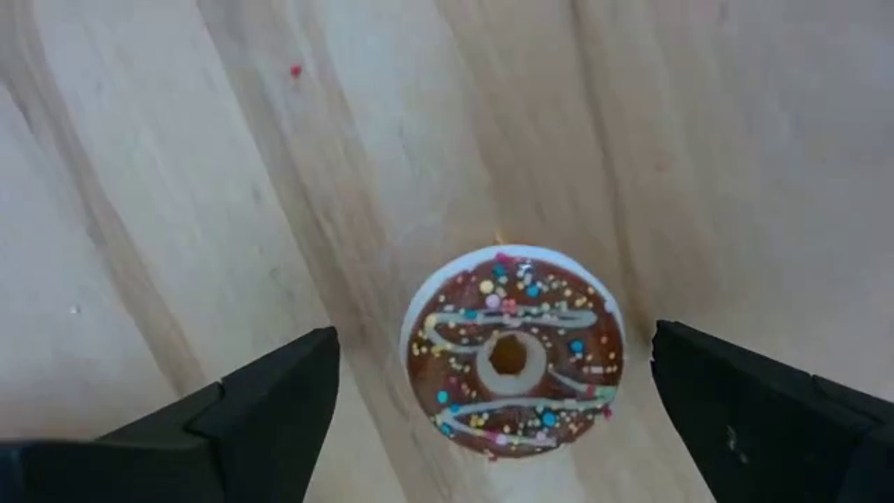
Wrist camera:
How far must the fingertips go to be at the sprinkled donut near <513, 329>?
Approx. 2 cm.
